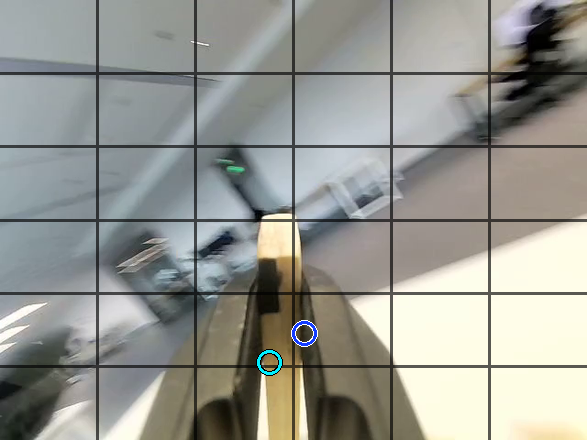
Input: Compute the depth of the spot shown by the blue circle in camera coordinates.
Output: Approximately 7.2 centimeters.
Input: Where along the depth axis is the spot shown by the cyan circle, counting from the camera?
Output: Approximately 8.7 centimeters.
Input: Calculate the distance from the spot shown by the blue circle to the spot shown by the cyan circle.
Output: Approximately 2.4 centimeters.
